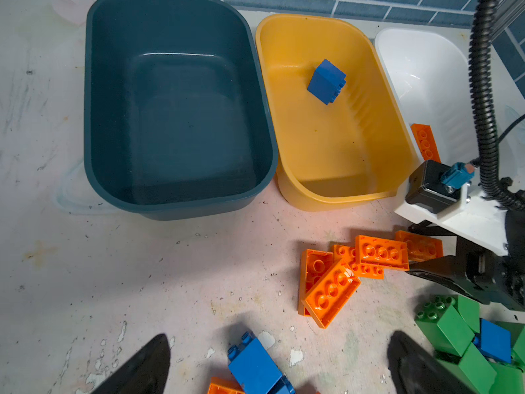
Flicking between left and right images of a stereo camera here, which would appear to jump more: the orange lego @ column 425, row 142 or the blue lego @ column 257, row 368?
the blue lego
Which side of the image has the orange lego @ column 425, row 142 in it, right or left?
right
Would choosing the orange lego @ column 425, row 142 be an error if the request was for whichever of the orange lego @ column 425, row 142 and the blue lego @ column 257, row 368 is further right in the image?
no
